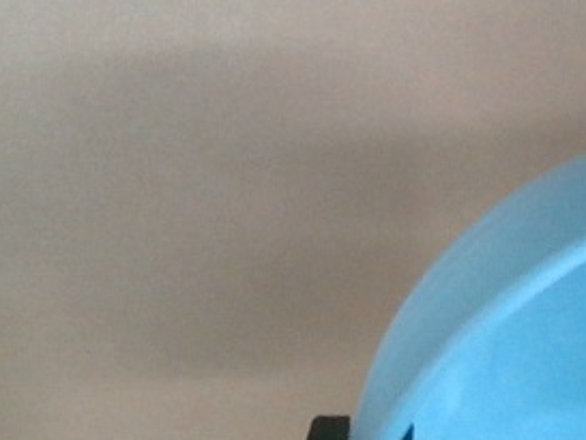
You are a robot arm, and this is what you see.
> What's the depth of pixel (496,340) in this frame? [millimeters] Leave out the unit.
179
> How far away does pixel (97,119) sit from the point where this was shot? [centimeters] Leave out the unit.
32.1
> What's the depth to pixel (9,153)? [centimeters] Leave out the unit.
33.1
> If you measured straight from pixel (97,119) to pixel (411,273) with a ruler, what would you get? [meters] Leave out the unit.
0.135
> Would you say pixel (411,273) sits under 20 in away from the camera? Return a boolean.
true
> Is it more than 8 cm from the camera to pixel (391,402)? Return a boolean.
true
